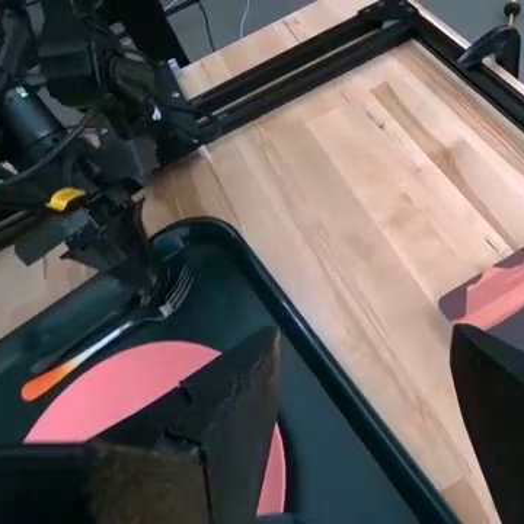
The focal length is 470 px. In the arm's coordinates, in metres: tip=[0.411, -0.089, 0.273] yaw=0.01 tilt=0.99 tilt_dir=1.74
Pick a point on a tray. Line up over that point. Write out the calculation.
Tray: at (357, 481)
Spot straight below the gripper: (438, 508)
Error right in the picture ≈ -0.057 m
Error up in the picture ≈ 0.023 m
Picture right, in the arm's axes = (cos(yaw), sin(yaw)) = (cos(0.01), sin(0.01)) = (1.000, 0.010)
Picture up, in the arm's axes = (-sin(yaw), cos(yaw)) = (-0.010, 1.000)
Move = error right * picture right + error up * picture up = -0.057 * (1.000, 0.010) + 0.023 * (-0.010, 1.000) = (-0.057, 0.022) m
Target = tip + move = (0.411, -0.089) + (-0.057, 0.022) = (0.354, -0.067) m
Distance to move = sqrt((-0.057)^2 + 0.022^2) = 0.061 m
Lined up before moving (within 0.02 m)? 0.061 >= 0.02, so no
